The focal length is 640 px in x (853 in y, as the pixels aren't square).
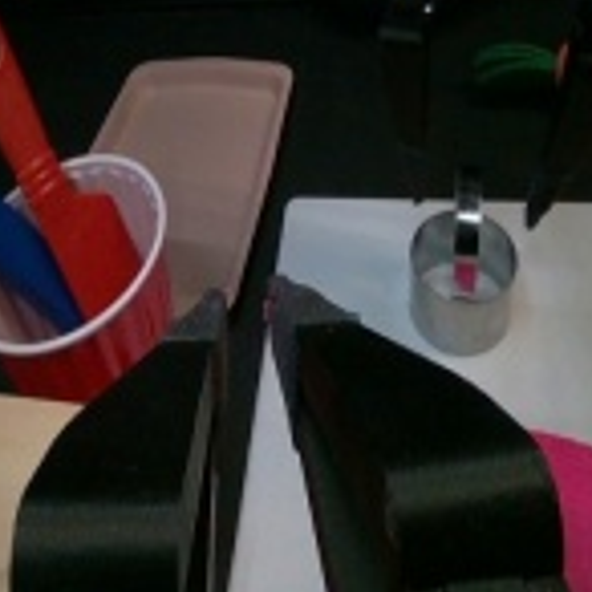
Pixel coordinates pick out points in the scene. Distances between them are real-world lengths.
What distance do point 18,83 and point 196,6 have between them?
343 mm

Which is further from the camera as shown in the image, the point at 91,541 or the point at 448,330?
the point at 448,330

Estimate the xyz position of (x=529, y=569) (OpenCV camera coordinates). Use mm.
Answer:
(26, 23, 77)

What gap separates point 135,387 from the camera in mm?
96

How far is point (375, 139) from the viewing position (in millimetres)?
455

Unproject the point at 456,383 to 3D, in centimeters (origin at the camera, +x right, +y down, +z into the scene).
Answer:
(2.3, 0.9, 9.4)

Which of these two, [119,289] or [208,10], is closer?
[119,289]

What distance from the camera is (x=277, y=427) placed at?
33.8 cm

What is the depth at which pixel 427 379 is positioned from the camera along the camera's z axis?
9.6 cm

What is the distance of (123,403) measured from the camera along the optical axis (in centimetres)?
9.2

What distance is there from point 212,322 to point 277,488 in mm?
211

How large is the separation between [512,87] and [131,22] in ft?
1.144

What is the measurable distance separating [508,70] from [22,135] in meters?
0.330

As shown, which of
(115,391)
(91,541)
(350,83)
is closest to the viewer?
(91,541)

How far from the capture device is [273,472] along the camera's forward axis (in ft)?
1.067

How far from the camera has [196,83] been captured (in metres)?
0.517

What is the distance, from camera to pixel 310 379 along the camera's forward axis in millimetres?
110

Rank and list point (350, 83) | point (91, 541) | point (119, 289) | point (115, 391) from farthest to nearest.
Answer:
point (350, 83)
point (119, 289)
point (115, 391)
point (91, 541)

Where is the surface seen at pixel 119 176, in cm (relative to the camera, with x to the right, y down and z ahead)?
(-8.6, -4.4, 30.2)

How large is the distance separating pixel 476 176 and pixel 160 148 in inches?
9.82

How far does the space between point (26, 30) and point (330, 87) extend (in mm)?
328

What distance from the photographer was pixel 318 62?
20.25 inches

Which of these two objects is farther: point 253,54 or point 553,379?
point 253,54
